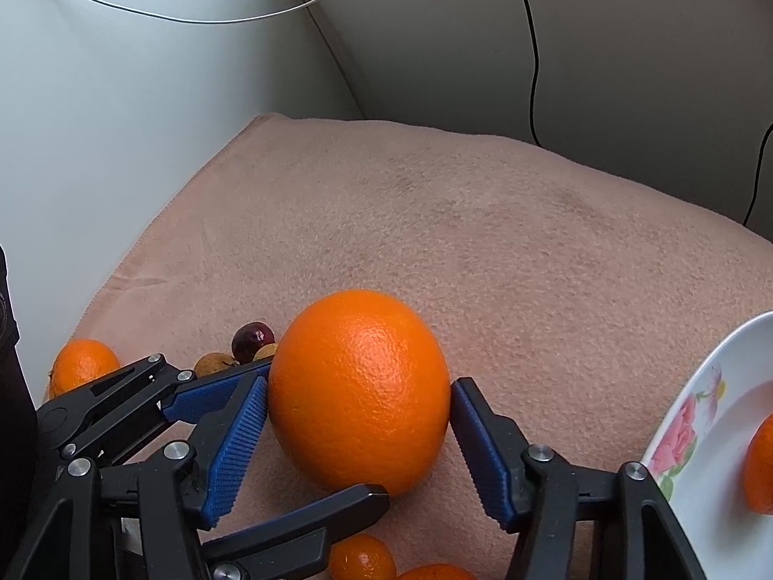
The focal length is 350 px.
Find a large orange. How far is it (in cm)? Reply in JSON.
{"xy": [359, 378], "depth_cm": 9.4}
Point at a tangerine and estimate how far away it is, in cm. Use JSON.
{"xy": [83, 360], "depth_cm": 19.5}
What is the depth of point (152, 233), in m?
0.311
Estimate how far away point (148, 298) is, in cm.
26.1
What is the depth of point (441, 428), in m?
0.101
